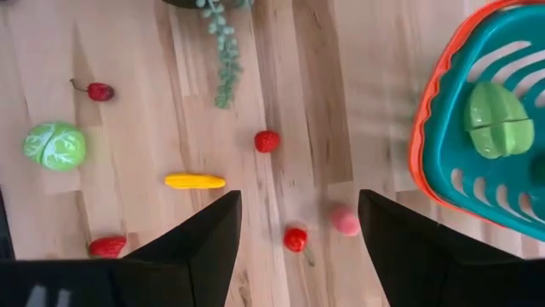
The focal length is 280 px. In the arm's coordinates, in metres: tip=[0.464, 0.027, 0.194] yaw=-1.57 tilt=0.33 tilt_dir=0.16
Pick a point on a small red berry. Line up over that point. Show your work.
Small red berry: pixel (267, 137)
Going straight down, the gripper lands at: (297, 164)
Error right in the picture: about -0.031 m
Error up in the picture: about 0.028 m
Picture right, in the arm's axes = (cos(yaw), sin(yaw)) = (cos(-1.57), sin(-1.57)) = (0.001, -1.000)
Picture up, in the arm's axes = (-sin(yaw), cos(yaw)) = (1.000, 0.001)
Move = error right * picture right + error up * picture up = -0.031 * (0.001, -1.000) + 0.028 * (1.000, 0.001) = (0.028, 0.031) m
Target = tip + move = (0.464, 0.027) + (0.028, 0.031) = (0.492, 0.058) m
Distance to move = sqrt(0.028^2 + 0.031^2) = 0.042 m
Lined up before the move (within 0.02 m)? 0.042 >= 0.02, so no
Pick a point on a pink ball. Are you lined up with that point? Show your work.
Pink ball: pixel (345, 222)
Going straight down, the gripper lands at: (297, 164)
Error right in the picture: about 0.049 m
Error up in the picture: about -0.057 m
Picture right, in the arm's axes = (cos(yaw), sin(yaw)) = (cos(-1.57), sin(-1.57)) = (0.001, -1.000)
Picture up, in the arm's axes = (-sin(yaw), cos(yaw)) = (1.000, 0.001)
Move = error right * picture right + error up * picture up = 0.049 * (0.001, -1.000) + (-0.057) * (1.000, 0.001) = (-0.057, -0.049) m
Target = tip + move = (0.464, 0.027) + (-0.057, -0.049) = (0.407, -0.022) m
Distance to move = sqrt((-0.057)^2 + (-0.049)^2) = 0.075 m
Lined up (within 0.02 m)? 0.075 >= 0.02, so no
